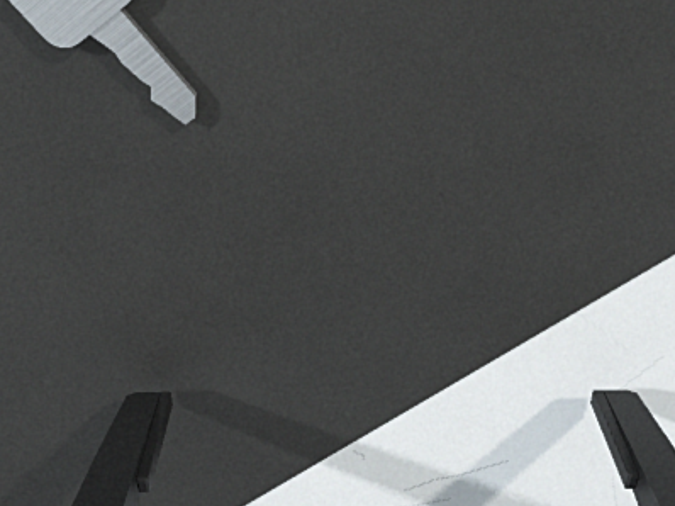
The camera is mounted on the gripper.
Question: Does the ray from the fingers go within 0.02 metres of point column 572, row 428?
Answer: No.

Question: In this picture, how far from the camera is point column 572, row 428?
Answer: Approximately 0.190 metres.

